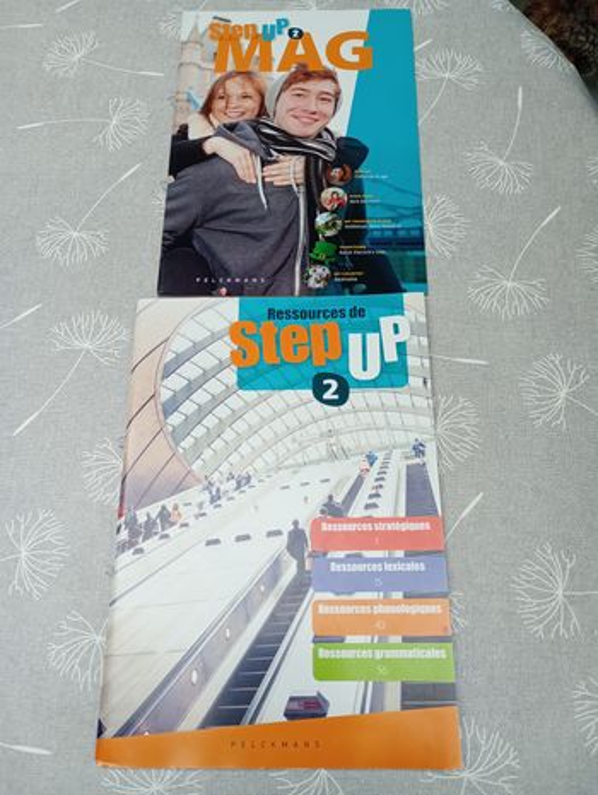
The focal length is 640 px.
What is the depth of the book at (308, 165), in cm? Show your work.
Endpoints: (292, 12), (292, 296)
True size: about 23.6 cm
Size in the image = 296 - 12 = 284 px
Depth = focal length * true size / size in the image = 640 * 23.6 / 284 = 53.2 cm
